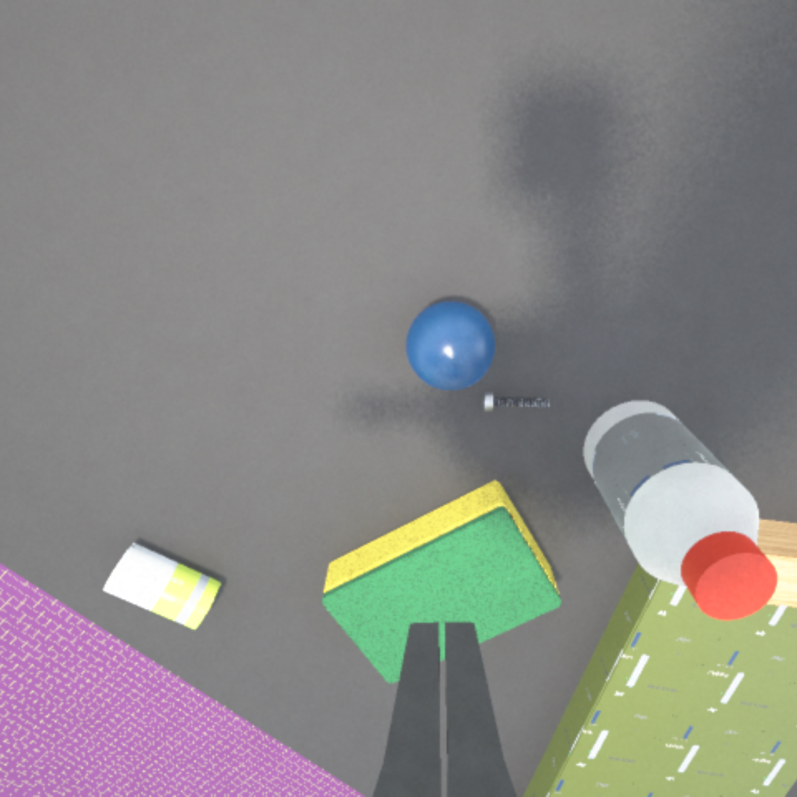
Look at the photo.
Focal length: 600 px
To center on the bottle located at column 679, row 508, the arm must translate right.
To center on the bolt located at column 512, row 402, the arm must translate right.
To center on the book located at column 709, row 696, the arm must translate right.
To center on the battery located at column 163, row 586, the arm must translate left.
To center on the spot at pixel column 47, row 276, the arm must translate left.
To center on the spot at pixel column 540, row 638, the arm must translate right.
